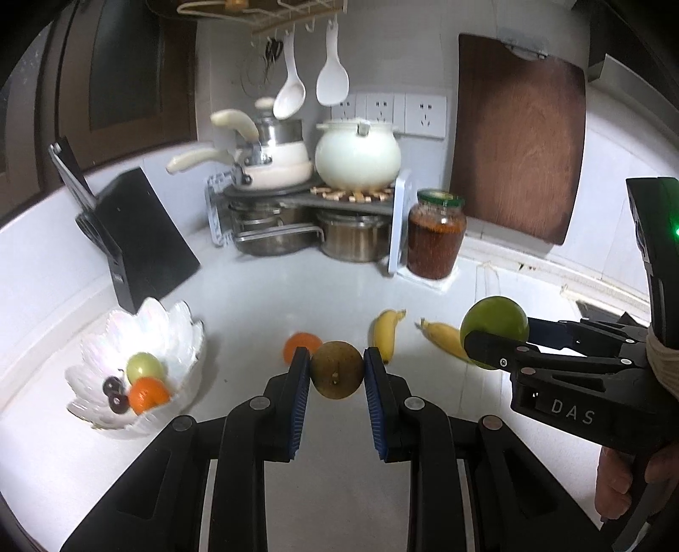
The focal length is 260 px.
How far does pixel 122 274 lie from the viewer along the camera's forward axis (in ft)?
1.034

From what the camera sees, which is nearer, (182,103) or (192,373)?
(192,373)

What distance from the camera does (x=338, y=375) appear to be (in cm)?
10.9

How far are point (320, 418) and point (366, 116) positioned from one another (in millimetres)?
556

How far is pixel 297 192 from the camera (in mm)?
456

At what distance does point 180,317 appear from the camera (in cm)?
27.9

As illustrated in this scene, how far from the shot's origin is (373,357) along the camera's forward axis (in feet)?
0.361

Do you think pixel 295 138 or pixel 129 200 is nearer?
pixel 129 200

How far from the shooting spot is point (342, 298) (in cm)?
40.3

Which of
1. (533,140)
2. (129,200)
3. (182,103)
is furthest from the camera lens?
(182,103)

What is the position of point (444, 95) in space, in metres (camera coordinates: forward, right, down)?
(0.376, 0.211, -0.378)

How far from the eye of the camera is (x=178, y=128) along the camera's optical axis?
0.452 m

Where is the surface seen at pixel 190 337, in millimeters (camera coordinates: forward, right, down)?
(263, -168, 56)

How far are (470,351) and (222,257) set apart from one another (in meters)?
0.511

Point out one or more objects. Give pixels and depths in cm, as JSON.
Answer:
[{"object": "brown round fruit", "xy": [336, 370], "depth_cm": 11.0}]

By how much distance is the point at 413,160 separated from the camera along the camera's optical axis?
1.591 feet

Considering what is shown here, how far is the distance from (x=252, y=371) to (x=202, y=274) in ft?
0.906

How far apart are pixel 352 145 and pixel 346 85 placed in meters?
0.131
